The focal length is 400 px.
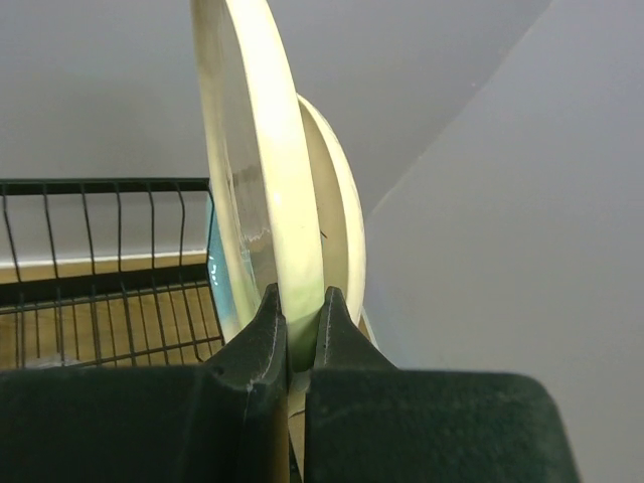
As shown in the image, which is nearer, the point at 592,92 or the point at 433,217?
the point at 592,92

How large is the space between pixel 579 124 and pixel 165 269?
47.5 centimetres

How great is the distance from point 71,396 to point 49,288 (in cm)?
48.1

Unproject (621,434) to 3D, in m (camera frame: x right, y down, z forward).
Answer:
(0.278, 0.179, 0.367)

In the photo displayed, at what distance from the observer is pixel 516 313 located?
449 mm

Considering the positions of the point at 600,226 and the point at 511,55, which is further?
the point at 511,55

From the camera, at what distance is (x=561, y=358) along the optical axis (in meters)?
0.408

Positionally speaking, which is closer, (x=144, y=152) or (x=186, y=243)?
(x=144, y=152)

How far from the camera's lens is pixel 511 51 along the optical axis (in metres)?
0.421

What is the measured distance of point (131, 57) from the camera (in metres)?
0.307

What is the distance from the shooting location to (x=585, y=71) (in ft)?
1.192

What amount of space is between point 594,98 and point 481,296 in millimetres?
243

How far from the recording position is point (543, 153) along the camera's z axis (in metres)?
0.404

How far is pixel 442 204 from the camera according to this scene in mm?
528

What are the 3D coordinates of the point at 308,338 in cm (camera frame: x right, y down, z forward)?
(-0.4, 2.4, 10.1)

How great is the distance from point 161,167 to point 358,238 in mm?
317

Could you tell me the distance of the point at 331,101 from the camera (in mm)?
413
